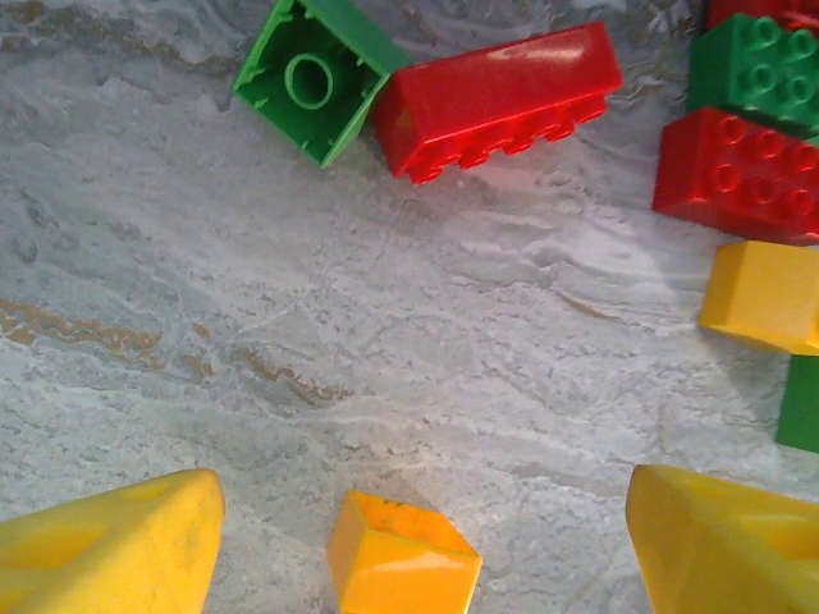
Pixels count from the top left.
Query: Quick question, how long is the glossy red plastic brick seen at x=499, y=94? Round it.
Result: 3 in
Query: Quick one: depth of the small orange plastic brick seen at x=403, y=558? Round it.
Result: 5 in
